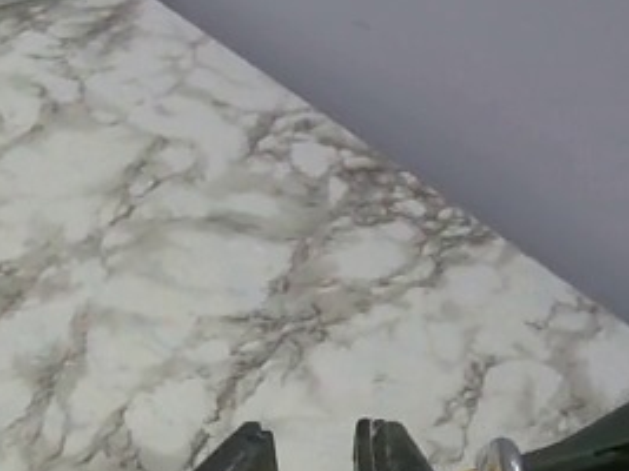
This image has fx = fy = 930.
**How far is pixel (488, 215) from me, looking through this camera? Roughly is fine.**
About 34 inches.

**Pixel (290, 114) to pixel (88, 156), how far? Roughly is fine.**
About 8 inches.

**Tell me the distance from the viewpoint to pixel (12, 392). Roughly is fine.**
About 20 inches.

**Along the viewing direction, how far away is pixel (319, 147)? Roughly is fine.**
About 33 inches.

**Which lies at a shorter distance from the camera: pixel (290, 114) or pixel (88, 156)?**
Pixel (88, 156).

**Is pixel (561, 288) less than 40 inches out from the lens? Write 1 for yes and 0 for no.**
1

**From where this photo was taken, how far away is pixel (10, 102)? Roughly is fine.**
About 28 inches.

